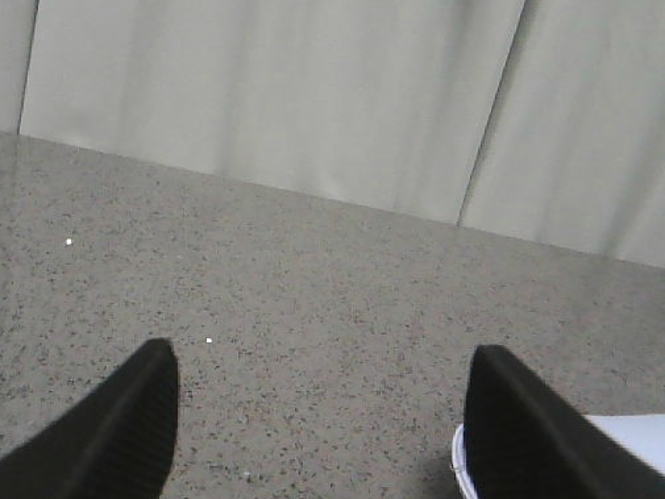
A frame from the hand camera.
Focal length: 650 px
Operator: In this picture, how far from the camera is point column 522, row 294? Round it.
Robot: Approximately 56 cm.
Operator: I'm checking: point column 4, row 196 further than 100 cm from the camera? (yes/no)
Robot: No.
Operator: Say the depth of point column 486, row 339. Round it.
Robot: Approximately 47 cm.
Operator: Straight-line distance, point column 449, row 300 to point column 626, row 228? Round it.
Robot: Approximately 32 cm.
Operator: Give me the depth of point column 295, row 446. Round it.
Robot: Approximately 32 cm.
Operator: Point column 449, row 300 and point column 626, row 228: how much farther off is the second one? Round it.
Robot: Approximately 21 cm.
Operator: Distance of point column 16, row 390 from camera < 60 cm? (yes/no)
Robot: Yes.
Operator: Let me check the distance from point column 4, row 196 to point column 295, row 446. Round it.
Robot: Approximately 30 cm.
